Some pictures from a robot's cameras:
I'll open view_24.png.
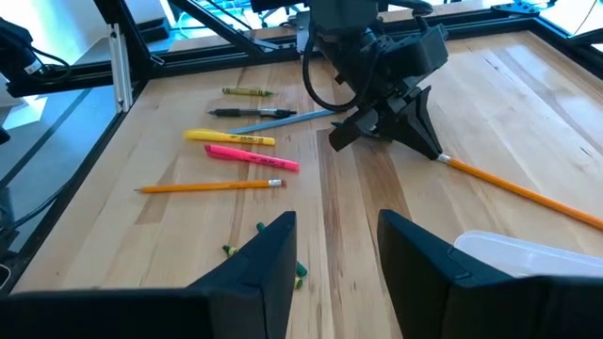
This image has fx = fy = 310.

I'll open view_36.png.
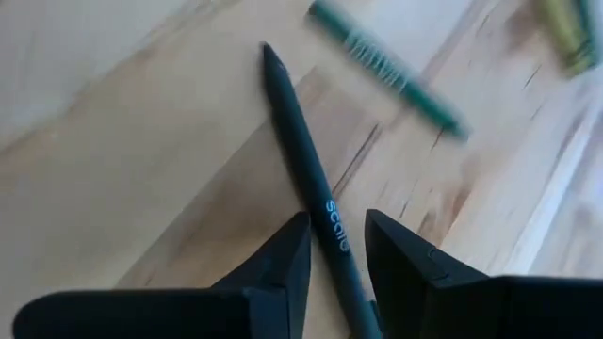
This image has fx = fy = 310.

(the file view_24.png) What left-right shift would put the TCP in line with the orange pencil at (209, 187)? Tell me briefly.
Best guess: 129 mm left.

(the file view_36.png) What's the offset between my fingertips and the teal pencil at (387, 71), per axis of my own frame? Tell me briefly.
Travel 25 mm right, 49 mm up and 50 mm forward.

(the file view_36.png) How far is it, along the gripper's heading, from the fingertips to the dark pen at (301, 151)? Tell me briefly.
12 mm ahead.

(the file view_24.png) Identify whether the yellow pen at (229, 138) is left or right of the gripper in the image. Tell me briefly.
Left!

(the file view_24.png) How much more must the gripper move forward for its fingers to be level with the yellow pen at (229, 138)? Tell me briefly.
Roughly 316 mm ahead of the tips.

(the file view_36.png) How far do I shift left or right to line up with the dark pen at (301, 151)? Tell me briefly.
13 mm left, roughly.

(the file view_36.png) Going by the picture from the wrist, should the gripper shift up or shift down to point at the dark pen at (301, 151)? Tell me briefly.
Needs to go up.

